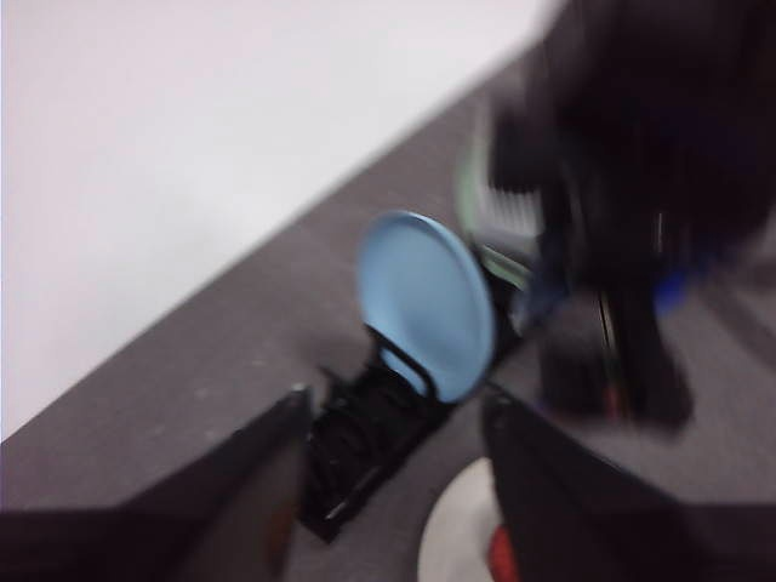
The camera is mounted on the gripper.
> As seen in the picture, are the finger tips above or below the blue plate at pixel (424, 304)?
below
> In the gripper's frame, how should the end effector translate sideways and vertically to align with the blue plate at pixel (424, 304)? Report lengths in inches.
right by 1.1, then down by 5.5
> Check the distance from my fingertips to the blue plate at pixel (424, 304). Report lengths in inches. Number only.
17.2
